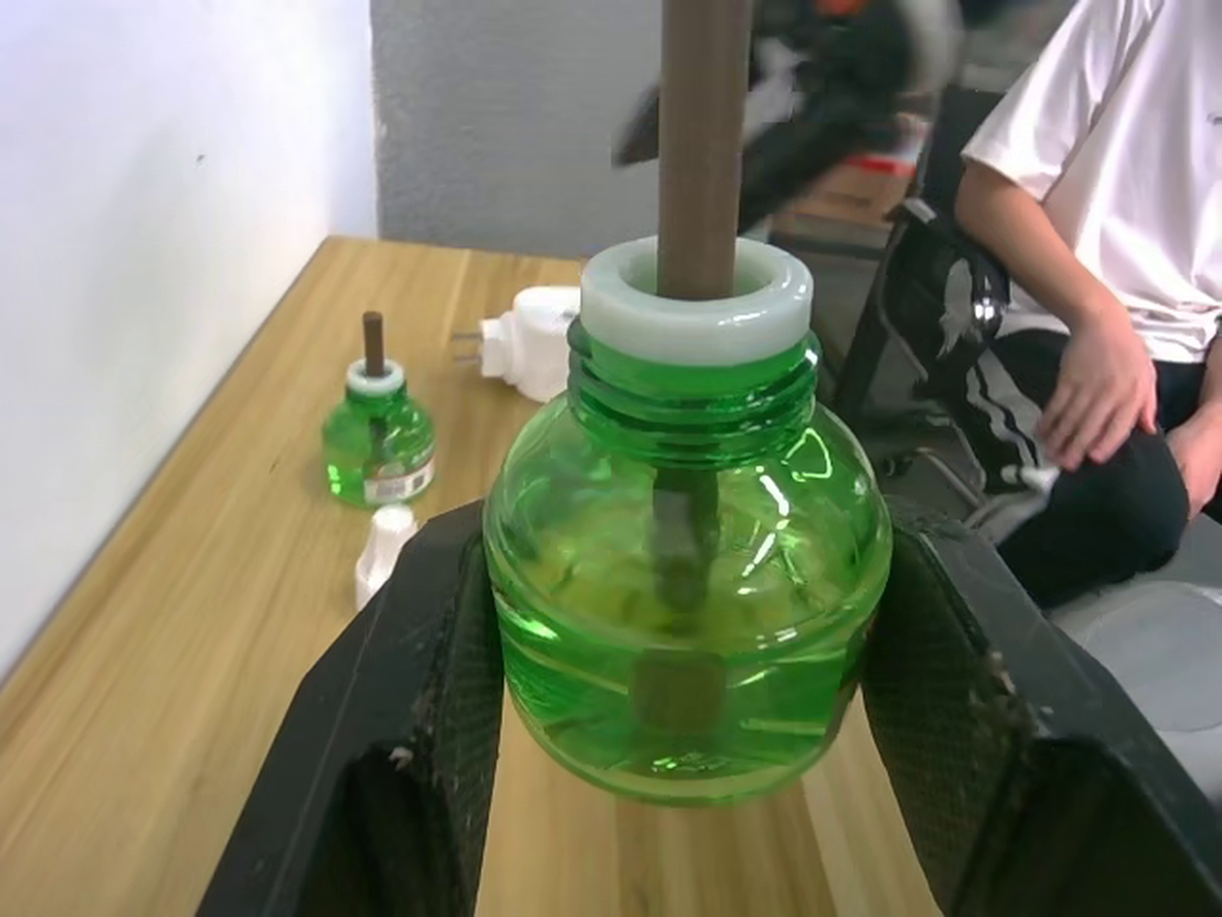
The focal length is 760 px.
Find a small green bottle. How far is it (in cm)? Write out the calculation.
Location: (379, 444)
Edges: (335, 410), (422, 410)
Apparent size = 422 - 335 = 87 px
True size ≈ 3.4 cm
Depth = focal length × true size / apparent size = 760 × 3.4 / 87 = 29.7 cm
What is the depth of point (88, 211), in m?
0.284
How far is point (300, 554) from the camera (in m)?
0.289
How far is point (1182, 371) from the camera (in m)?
0.883
